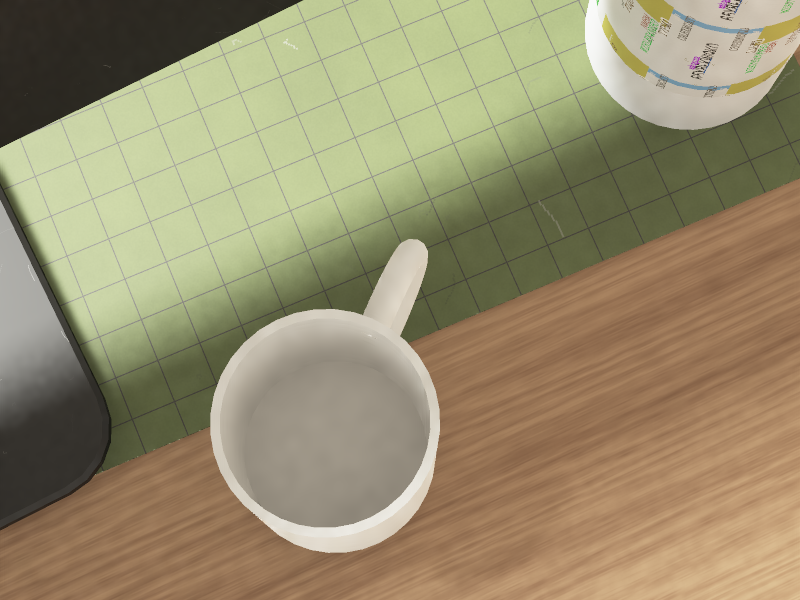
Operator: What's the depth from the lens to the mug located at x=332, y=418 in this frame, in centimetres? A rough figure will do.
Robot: 64 centimetres
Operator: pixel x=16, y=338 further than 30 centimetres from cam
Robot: yes
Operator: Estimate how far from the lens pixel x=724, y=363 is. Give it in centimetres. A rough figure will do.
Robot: 65 centimetres
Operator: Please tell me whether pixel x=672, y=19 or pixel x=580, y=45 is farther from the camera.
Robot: pixel x=580, y=45
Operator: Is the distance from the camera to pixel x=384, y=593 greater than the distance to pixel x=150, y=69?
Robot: yes
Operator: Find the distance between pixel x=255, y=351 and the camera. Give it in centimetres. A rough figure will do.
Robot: 57 centimetres
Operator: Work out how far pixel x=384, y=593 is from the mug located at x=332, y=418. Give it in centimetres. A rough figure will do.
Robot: 6 centimetres
